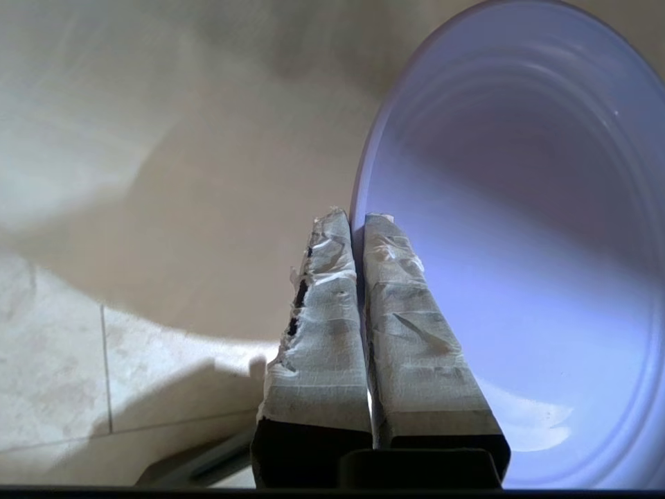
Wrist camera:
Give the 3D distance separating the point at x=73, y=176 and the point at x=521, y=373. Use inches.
10.0 inches
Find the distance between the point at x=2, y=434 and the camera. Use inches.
21.9 inches
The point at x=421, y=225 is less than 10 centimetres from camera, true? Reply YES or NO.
NO
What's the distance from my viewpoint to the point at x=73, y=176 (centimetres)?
25.2 centimetres
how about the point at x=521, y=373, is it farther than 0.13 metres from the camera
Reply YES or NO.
YES
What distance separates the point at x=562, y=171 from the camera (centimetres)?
19.6 centimetres
